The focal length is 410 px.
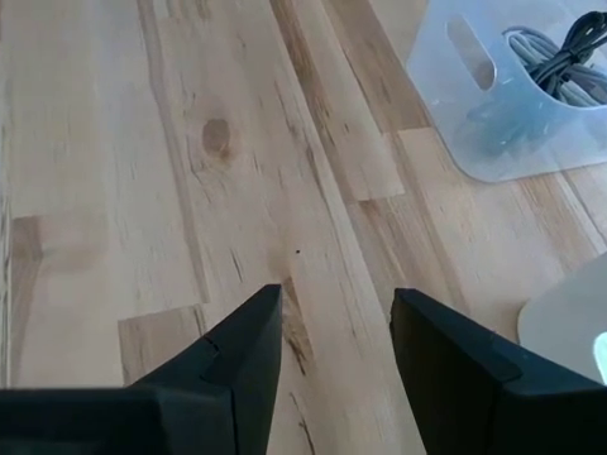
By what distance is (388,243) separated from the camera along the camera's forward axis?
0.769ft

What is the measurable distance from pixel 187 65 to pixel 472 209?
20.4 centimetres

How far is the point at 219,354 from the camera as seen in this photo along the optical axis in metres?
0.07

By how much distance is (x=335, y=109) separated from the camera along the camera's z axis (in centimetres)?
27.4

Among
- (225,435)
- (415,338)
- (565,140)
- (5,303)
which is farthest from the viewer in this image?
(565,140)

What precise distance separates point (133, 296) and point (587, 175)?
312 mm

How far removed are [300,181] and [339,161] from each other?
0.03 m

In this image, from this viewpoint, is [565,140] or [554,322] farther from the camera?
[565,140]

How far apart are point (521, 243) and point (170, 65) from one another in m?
0.25

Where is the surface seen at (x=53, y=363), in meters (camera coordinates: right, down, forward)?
(-0.108, 0.059, 0.176)

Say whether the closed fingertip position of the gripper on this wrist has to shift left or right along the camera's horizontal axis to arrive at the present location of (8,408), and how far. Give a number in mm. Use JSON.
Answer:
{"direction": "left", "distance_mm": 36}

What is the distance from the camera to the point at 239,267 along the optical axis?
0.700ft

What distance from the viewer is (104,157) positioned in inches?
8.90

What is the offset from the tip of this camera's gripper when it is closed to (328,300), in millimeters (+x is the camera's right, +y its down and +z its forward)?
(3, 19, 106)

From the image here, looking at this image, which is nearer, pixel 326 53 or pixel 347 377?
pixel 347 377

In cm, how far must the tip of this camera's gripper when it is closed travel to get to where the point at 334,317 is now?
10.6

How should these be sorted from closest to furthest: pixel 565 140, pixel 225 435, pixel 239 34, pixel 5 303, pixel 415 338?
pixel 225 435 < pixel 415 338 < pixel 5 303 < pixel 565 140 < pixel 239 34

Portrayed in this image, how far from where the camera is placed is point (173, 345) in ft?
0.62

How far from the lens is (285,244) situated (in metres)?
0.23

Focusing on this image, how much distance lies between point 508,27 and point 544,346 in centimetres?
24.4

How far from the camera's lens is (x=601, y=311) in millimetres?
173

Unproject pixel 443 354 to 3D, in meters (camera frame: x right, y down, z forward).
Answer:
(0.025, 0.023, 0.074)

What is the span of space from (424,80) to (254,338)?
0.27 m

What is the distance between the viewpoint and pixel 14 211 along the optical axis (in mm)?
202

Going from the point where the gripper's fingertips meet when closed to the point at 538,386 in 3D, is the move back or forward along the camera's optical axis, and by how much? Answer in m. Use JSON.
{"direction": "back", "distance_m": 0.052}

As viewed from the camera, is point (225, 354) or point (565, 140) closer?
point (225, 354)

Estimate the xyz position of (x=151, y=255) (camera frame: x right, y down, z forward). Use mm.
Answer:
(-77, 14, 207)
